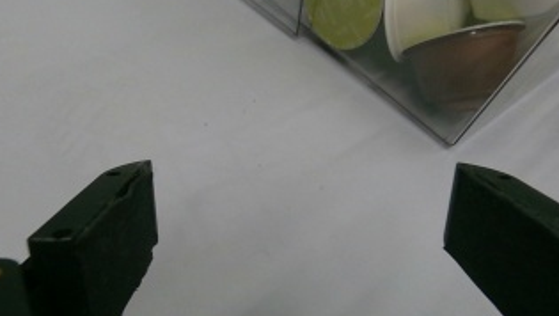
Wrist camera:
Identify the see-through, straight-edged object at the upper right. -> It is a clear container, like a plastic box, with small cup-shaped items inside.
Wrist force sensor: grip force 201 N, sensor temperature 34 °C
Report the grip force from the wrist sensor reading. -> 201 N
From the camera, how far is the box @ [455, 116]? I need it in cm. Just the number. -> 26.0
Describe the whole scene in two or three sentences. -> Two dark gripper jaws reach in from the lower left and lower right over a plain white surface with a few tiny dark specks. At the top right, a clear-sided container is partly in view, holding several small cup-shaped items in green, white and brown. The space between the jaws is empty.
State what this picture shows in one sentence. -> A robot gripper's two dark jaws are open over a white surface, with part of a clear container holding small cups or pods at the top right.
